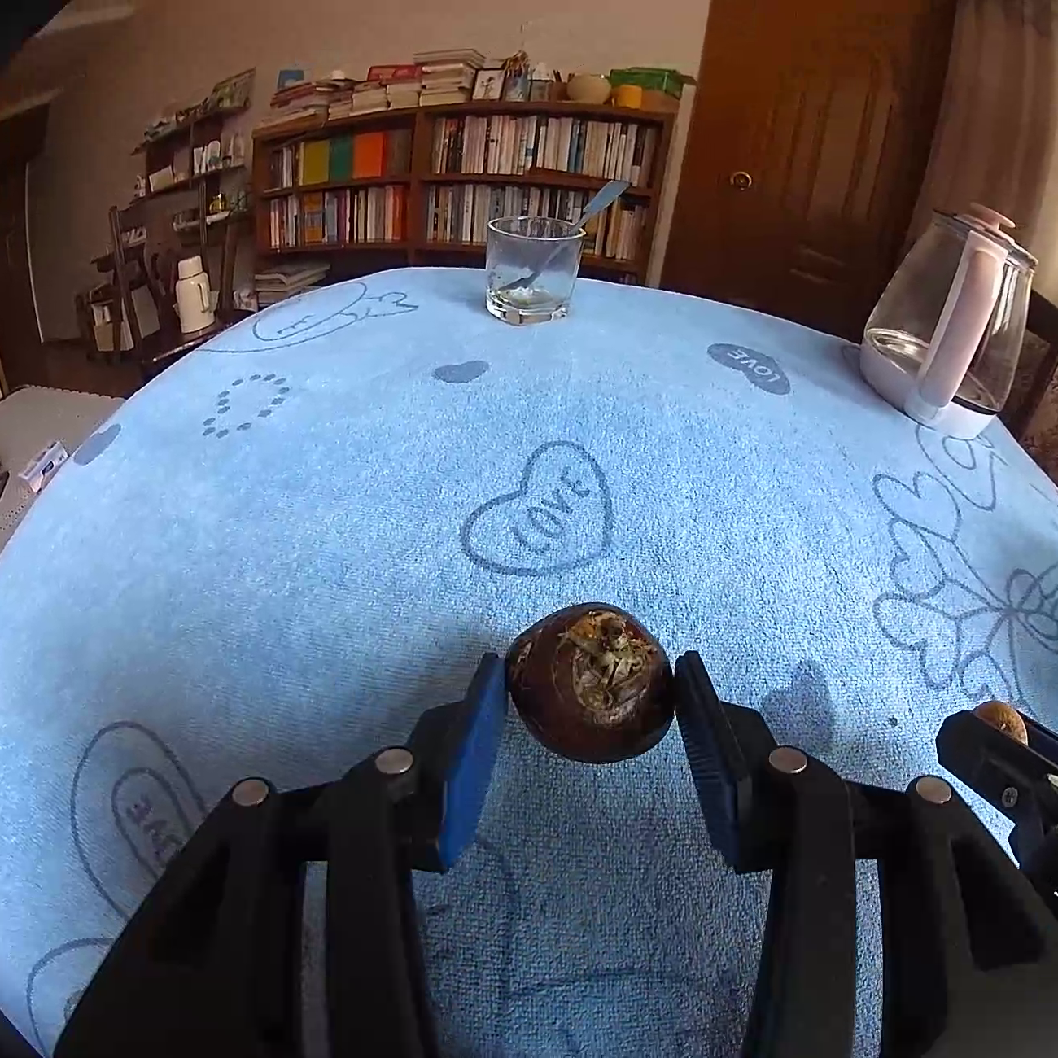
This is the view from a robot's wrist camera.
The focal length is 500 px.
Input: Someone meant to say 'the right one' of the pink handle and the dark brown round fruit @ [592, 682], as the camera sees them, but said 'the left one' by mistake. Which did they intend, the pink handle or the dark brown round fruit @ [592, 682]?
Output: the pink handle
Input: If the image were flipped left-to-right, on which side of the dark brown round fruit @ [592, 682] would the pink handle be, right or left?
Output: left
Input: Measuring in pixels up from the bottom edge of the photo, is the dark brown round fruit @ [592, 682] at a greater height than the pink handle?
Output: no
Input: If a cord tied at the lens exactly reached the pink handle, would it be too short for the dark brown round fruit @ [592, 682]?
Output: no
